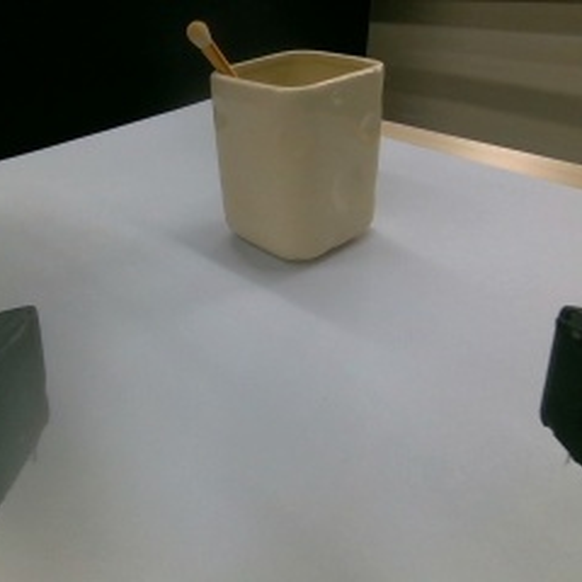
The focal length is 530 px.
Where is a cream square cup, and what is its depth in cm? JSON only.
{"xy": [299, 103], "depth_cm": 27.2}
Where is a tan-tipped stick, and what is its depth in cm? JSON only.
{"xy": [200, 35], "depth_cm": 29.8}
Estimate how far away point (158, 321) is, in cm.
29.6
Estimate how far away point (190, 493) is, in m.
0.204
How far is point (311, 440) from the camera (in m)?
0.221
